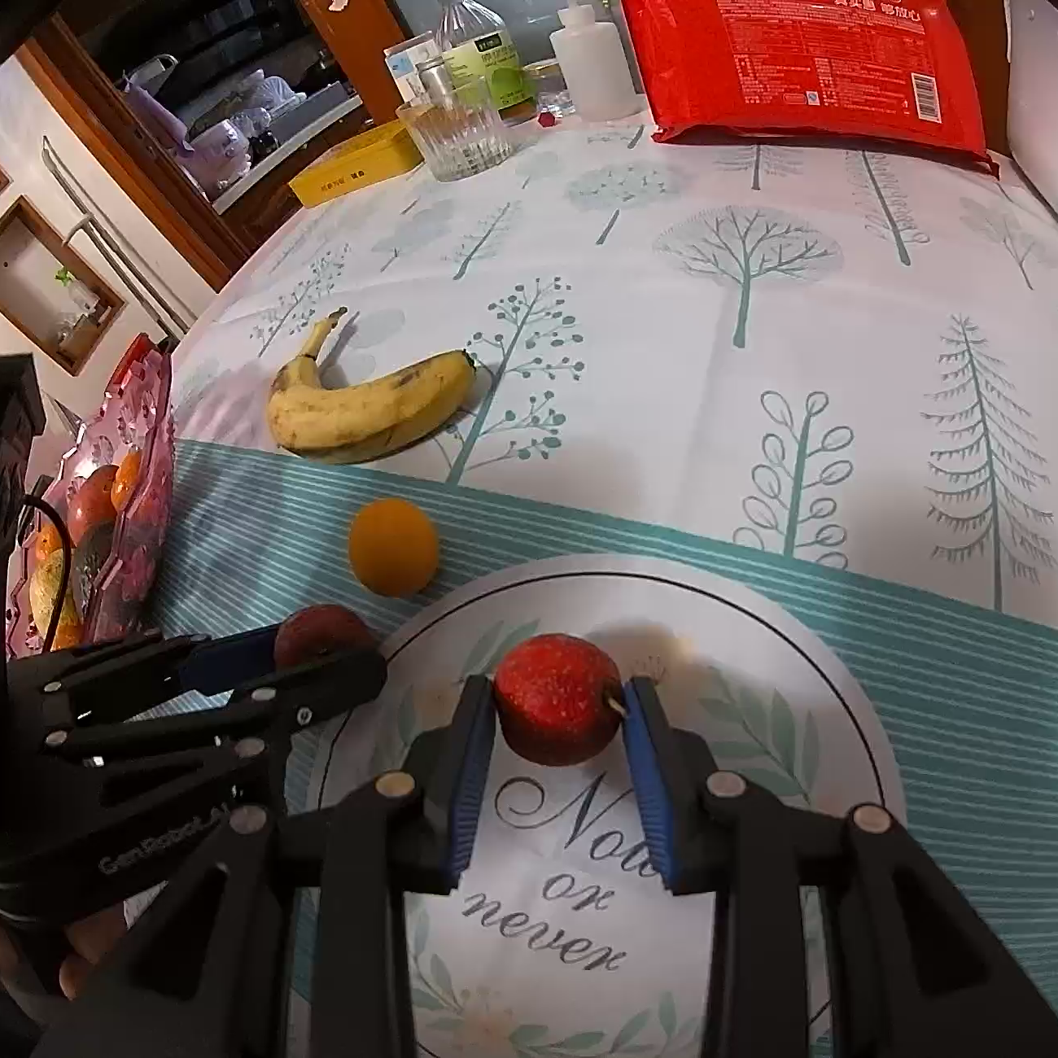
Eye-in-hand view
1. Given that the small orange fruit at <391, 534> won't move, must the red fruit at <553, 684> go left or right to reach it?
left
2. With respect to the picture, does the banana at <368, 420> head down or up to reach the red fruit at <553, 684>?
down
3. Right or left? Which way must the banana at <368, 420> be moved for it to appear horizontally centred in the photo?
right
